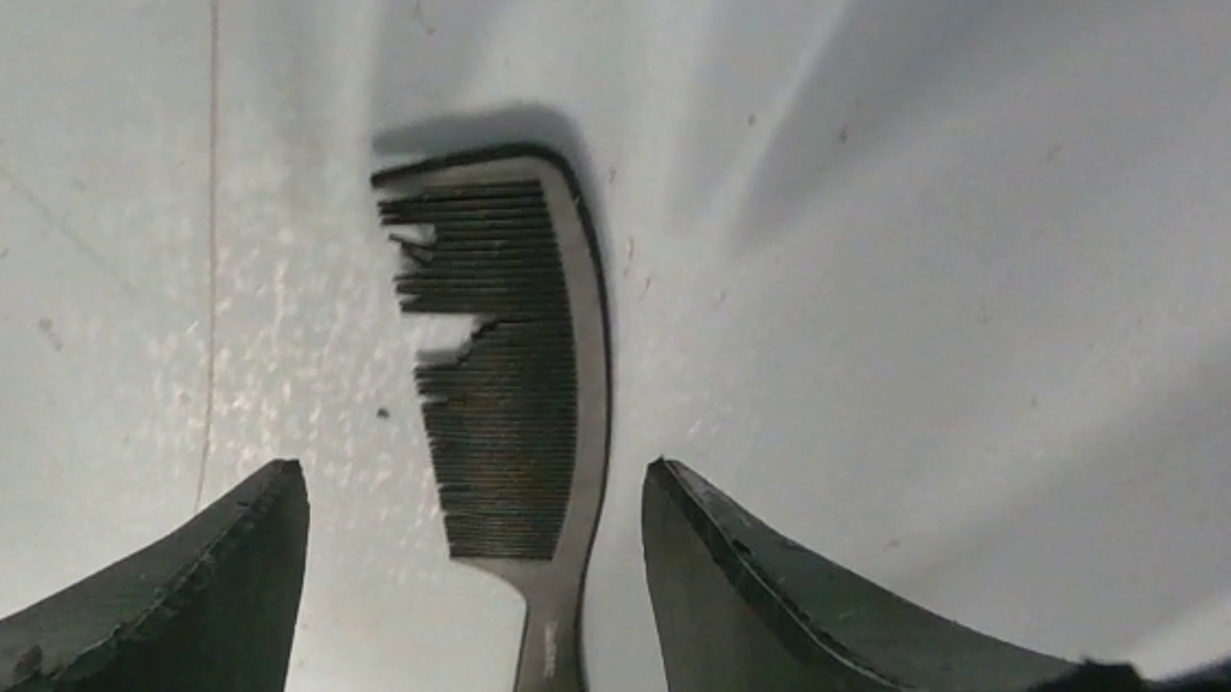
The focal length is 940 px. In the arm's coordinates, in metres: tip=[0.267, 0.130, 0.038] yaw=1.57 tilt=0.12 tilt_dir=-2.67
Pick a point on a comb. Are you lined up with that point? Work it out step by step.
Comb: pixel (518, 431)
Going straight down, the gripper lands at: (483, 348)
Error right in the picture ≈ 0.007 m
Error up in the picture ≈ -0.023 m
Picture right, in the arm's axes = (cos(yaw), sin(yaw)) = (cos(1.57), sin(1.57)) = (0.001, 1.000)
Picture up, in the arm's axes = (-sin(yaw), cos(yaw)) = (-1.000, 0.001)
Move = error right * picture right + error up * picture up = 0.007 * (0.001, 1.000) + (-0.023) * (-1.000, 0.001) = (0.023, 0.007) m
New position = tip + move = (0.267, 0.130) + (0.023, 0.007) = (0.290, 0.137) m
Distance to move = sqrt(0.023^2 + 0.007^2) = 0.024 m
Lined up (within 0.02 m)? 0.024 >= 0.02, so no
